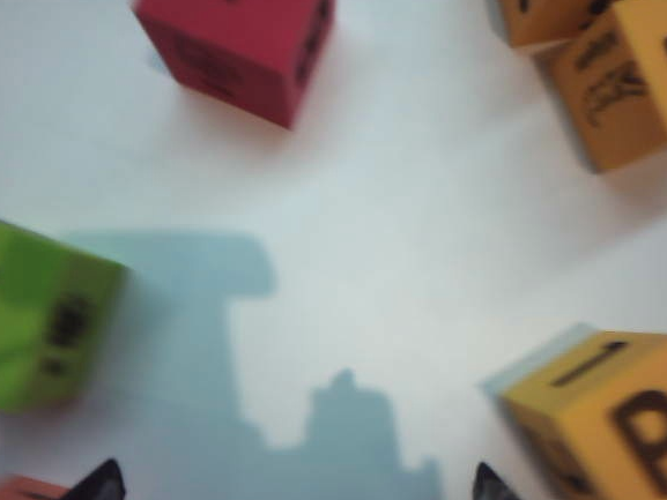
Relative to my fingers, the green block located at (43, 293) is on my left.
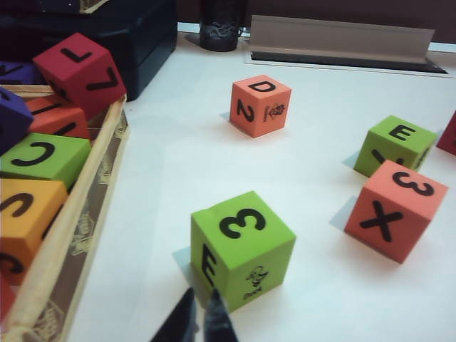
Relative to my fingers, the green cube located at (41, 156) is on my left.
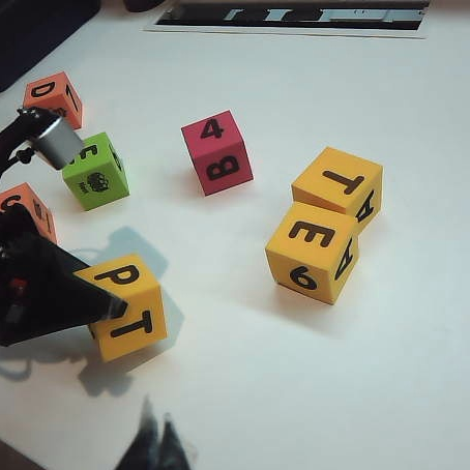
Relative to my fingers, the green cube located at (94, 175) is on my left.
